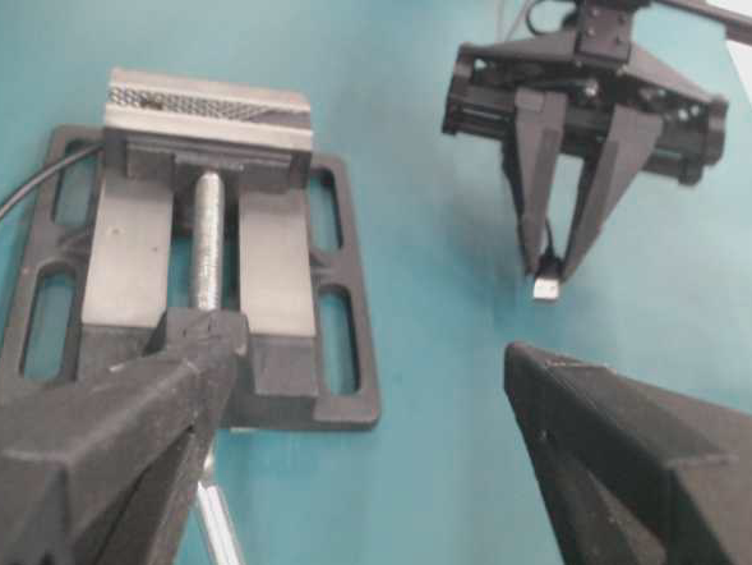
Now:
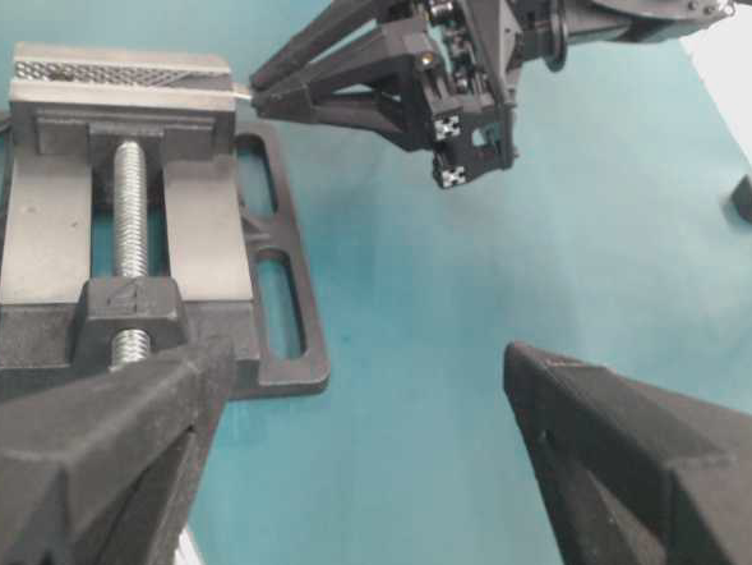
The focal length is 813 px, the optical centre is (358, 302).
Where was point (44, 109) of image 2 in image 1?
[134, 136]
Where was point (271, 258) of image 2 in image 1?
[333, 294]
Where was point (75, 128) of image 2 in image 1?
[162, 156]
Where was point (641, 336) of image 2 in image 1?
hidden
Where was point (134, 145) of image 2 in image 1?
[215, 176]
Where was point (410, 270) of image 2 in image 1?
[465, 314]
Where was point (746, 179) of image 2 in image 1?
out of view
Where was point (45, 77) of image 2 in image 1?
[137, 103]
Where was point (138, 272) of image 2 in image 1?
[212, 305]
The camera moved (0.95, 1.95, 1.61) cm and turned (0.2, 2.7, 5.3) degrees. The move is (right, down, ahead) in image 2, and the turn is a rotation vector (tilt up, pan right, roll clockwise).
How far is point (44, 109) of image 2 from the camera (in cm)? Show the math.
In image 1: (134, 136)
Lens distortion: small
Corrected for the turn = (134, 136) rotated by (-0.2, -2.7, -5.3) degrees = (78, 160)
Parallax in y = 160 - 109 = 51 px
Pixels from centre = 160 - 302 = -142 px
Depth = (focal length * move down - pixels from centre * move ahead) / parallax = (813 * 1.95 - (-142) * 1.61) / 51 = (1585.35 - (-228.62)) / 51 = 1813.97 / 51 = 35.6 cm
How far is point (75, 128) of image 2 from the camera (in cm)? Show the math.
In image 1: (162, 156)
Lens distortion: small
Corrected for the turn = (162, 156) rotated by (-0.2, -2.7, -5.3) degrees = (108, 178)
Parallax in y = 178 - 128 = 50 px
Pixels from centre = 178 - 302 = -124 px
Depth = (focal length * move down - pixels from centre * move ahead) / parallax = (813 * 1.95 - (-124) * 1.61) / 50 = (1585.35 - (-199.64)) / 50 = 1784.99 / 50 = 35.7 cm
